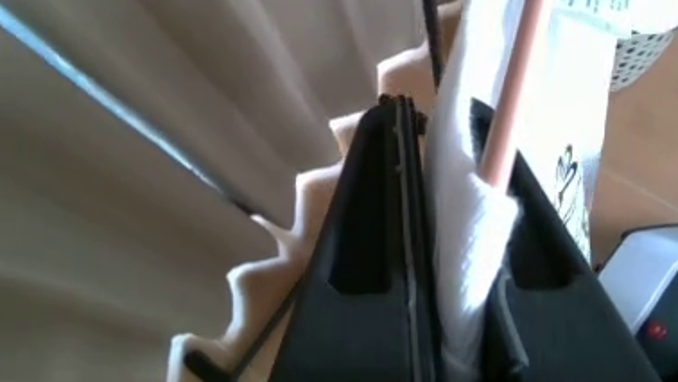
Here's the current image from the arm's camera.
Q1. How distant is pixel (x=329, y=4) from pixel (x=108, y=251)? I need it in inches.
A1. Roughly 21.7 in.

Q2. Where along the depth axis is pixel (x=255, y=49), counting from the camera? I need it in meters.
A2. About 0.949 m.

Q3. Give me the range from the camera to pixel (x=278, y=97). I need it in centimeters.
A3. Its depth is about 110.0 cm.

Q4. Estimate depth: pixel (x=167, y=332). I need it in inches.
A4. Maybe 50.4 in.

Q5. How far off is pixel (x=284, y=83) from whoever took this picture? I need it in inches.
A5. Pixel (x=284, y=83) sits about 42.6 in away.

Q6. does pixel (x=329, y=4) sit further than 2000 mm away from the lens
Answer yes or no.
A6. No.

